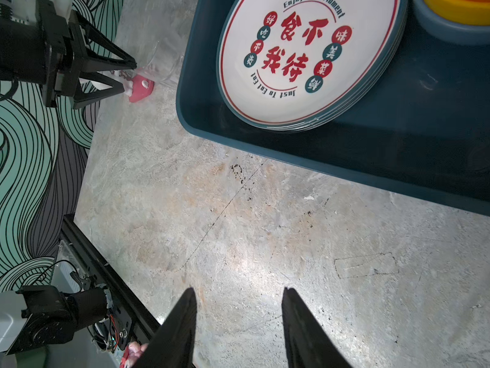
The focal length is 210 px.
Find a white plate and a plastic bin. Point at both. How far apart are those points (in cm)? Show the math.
White plate: at (269, 28), depth ≈ 25.5 cm
Plastic bin: at (429, 139), depth ≈ 18.6 cm
Offset across the image ≈ 19.4 cm
Depth offset = 25.5 − 18.6 = 6.9 cm
Distance = √(offset across the image² + depth offset²) = √(19.4² + 6.9²) = 20.6 cm
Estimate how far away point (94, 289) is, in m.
0.422
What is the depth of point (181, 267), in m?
0.345
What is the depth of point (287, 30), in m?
0.242
